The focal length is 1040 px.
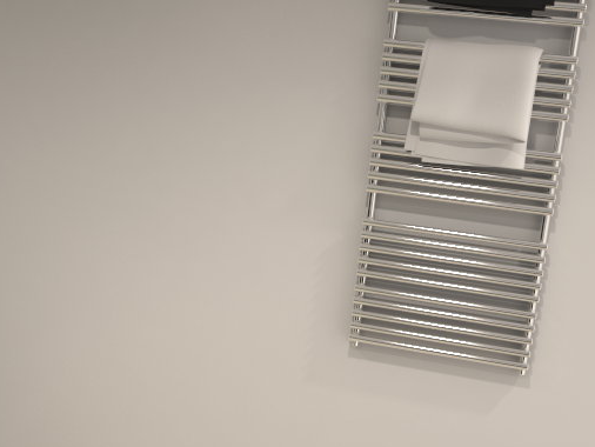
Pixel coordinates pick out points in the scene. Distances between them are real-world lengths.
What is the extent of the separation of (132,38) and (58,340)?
3.03 feet

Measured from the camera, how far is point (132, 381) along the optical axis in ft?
9.98

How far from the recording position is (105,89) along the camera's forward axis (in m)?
2.91

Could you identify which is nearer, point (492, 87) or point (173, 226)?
point (492, 87)

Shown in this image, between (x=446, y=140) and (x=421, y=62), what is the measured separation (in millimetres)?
203

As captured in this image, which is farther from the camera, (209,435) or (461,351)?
(209,435)

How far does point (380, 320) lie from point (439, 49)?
74cm

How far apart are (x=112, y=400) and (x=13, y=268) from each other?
1.62 ft

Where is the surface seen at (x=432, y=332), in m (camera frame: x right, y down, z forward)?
(0.36, 0.29, 2.81)

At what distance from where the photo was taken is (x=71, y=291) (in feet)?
9.97

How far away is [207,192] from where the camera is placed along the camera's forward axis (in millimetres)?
2892

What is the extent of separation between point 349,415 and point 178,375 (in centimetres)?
51

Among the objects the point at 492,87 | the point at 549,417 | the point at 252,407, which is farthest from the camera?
the point at 252,407

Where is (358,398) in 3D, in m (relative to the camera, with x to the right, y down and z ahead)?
(0.17, 0.48, 2.89)

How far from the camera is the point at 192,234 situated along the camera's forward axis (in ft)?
9.59

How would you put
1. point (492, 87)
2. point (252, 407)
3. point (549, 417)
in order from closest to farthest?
1. point (492, 87)
2. point (549, 417)
3. point (252, 407)

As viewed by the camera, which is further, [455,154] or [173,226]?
[173,226]

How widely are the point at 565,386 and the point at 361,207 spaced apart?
27.8 inches

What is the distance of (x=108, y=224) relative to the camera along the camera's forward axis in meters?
2.98

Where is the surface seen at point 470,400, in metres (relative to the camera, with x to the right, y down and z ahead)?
(0.46, 0.48, 2.82)

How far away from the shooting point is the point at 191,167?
2891 mm

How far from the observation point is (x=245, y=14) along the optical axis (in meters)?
2.79

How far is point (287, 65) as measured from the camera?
9.12 ft
